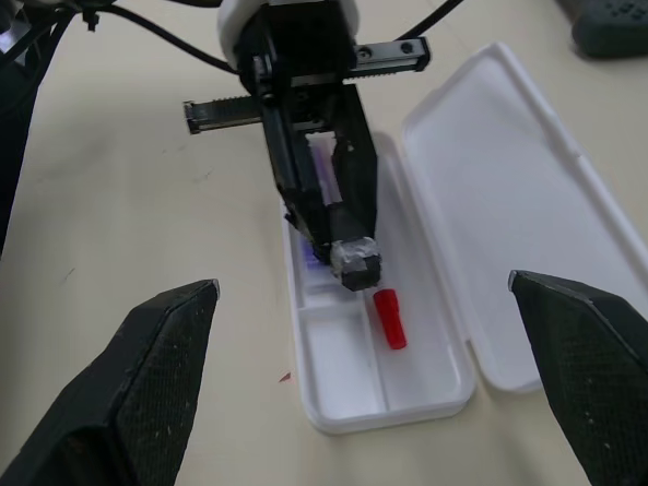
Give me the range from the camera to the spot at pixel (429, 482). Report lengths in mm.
The distance from the camera to the spot at pixel (429, 482) comes out to 199 mm.

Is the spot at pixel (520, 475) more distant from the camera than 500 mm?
No

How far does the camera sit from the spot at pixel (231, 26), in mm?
The spot at pixel (231, 26) appears at a camera distance of 177 mm.

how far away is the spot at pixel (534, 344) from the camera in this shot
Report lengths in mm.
By my estimate, the spot at pixel (534, 344) is 92 mm from the camera.

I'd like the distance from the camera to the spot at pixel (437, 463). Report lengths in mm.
The z-distance from the camera to the spot at pixel (437, 463) is 203 mm.

